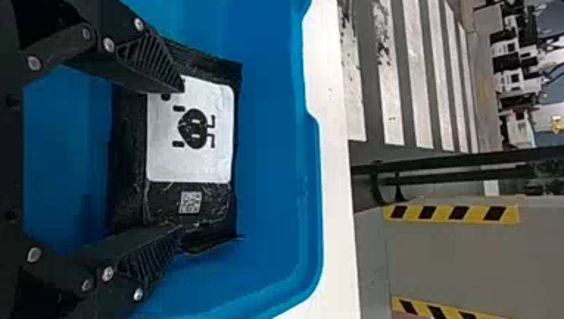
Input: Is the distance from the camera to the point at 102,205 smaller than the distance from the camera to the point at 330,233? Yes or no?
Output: Yes.
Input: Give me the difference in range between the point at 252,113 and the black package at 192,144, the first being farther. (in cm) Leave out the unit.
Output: 4.1
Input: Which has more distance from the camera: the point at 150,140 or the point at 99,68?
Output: point at 150,140
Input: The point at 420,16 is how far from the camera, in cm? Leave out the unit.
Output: 324.5
